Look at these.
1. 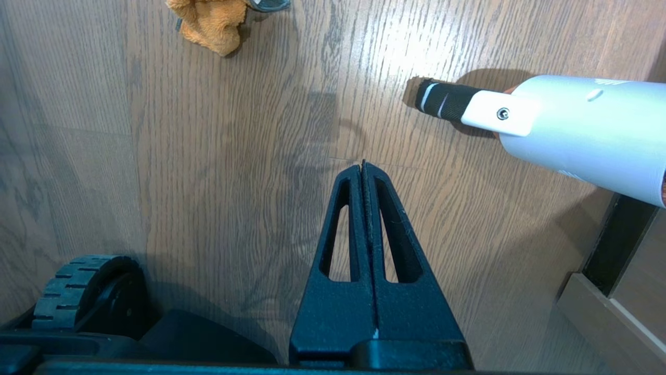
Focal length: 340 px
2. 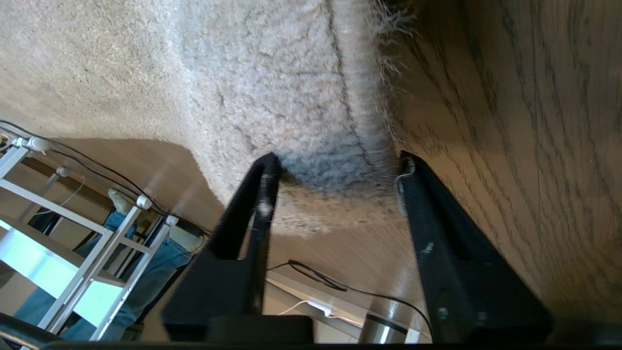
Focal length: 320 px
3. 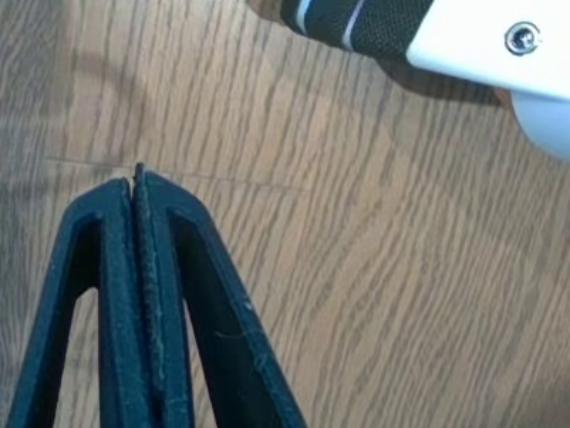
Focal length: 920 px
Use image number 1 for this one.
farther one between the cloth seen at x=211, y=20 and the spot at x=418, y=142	spot at x=418, y=142
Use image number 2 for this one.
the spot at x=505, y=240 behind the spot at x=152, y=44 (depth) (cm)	4.5
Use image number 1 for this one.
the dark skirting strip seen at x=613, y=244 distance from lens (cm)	43.3
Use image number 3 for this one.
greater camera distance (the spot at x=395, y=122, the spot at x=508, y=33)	spot at x=395, y=122
